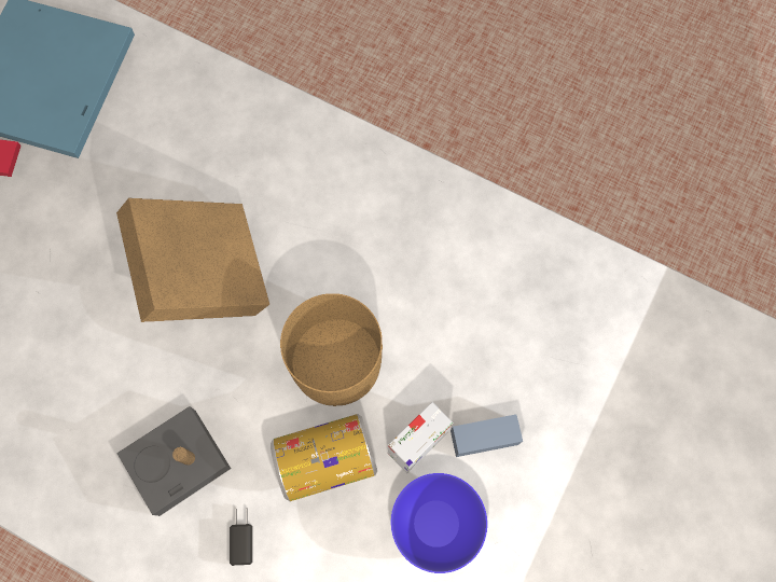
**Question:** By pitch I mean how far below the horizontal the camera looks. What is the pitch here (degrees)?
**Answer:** approximately 73°

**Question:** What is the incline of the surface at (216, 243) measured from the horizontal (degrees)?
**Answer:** approximately 39°

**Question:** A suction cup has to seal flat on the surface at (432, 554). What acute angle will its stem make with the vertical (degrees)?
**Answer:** approximately 45°

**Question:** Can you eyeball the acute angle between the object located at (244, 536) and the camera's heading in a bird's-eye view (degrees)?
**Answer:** approximately 4°

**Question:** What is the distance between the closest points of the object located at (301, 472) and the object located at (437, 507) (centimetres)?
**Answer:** approximately 4 cm

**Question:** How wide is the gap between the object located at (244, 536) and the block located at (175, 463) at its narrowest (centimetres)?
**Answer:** approximately 4 cm

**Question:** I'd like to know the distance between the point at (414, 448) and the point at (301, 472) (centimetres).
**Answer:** approximately 13 cm

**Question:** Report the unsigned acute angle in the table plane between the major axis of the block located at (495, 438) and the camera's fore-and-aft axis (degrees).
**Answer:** approximately 78°

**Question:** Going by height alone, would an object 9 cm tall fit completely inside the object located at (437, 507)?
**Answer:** no

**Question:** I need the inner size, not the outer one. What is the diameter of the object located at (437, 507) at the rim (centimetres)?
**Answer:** approximately 10 cm

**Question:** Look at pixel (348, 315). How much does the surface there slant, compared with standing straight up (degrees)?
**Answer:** approximately 2°

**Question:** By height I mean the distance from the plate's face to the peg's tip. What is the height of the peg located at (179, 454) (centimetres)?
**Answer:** approximately 4 cm

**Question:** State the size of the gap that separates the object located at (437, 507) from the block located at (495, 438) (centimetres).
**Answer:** approximately 3 cm

